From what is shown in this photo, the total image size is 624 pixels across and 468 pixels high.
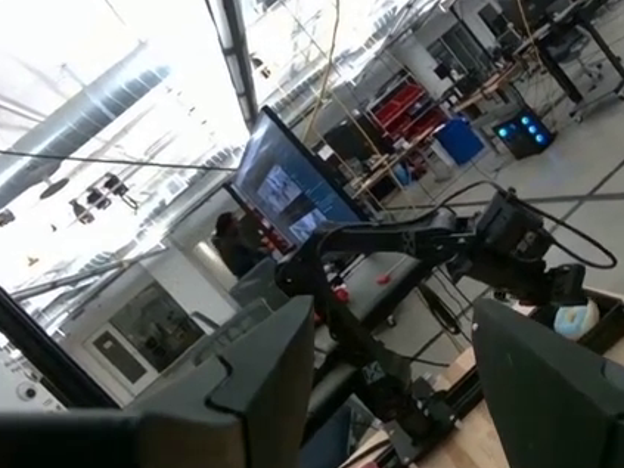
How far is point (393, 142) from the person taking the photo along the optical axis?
17.930 feet

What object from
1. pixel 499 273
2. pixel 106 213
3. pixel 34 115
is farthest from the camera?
pixel 106 213

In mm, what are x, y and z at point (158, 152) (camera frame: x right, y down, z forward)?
(-1496, -799, 4852)

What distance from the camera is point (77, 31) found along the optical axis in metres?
3.33

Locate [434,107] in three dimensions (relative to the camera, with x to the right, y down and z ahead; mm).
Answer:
(1424, -1467, 5452)

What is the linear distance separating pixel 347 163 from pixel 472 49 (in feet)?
6.29

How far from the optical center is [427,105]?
545.1 cm

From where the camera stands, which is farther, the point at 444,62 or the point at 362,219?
the point at 444,62

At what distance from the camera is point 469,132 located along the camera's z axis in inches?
223.70

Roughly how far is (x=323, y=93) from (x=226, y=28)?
2.10 meters

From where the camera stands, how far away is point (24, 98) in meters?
3.54

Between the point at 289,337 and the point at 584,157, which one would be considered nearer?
the point at 289,337

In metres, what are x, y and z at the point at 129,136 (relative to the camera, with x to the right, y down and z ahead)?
(-1.732, -0.929, 4.722)

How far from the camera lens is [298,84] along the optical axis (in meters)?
5.13

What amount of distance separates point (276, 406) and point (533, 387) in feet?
0.13

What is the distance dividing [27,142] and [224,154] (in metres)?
1.88

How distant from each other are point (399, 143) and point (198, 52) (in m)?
2.57

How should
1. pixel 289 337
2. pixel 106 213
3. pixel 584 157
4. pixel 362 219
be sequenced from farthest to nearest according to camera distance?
pixel 106 213
pixel 584 157
pixel 362 219
pixel 289 337

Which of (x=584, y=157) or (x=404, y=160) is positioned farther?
(x=404, y=160)

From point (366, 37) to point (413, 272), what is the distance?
445.6 cm

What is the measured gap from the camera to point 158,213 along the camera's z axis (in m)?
5.00

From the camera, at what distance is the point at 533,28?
4654mm

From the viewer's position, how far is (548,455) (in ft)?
0.23
